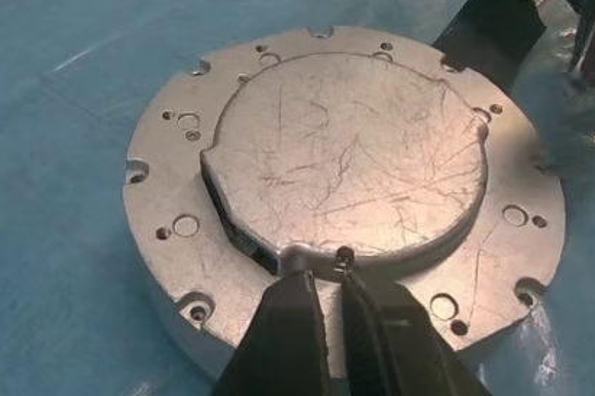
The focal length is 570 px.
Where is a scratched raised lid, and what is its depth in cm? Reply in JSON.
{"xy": [356, 171], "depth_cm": 11.9}
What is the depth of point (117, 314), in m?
0.146
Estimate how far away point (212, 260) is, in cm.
11.3
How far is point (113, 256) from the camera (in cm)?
15.6
